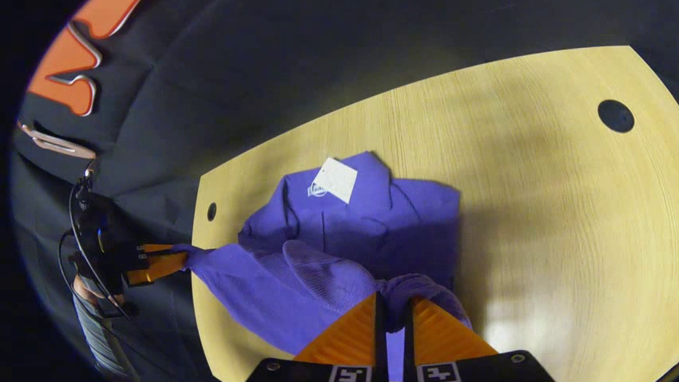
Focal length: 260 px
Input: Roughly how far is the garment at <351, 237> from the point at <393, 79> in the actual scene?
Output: Approx. 26.7cm
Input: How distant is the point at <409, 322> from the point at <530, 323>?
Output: Approx. 19.5cm
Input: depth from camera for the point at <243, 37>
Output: Approx. 21.2cm
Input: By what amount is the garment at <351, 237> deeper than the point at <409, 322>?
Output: Approx. 23.4cm
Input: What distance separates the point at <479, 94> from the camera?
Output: Approx. 29.4cm
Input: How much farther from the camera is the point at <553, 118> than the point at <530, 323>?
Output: Approx. 4.8cm
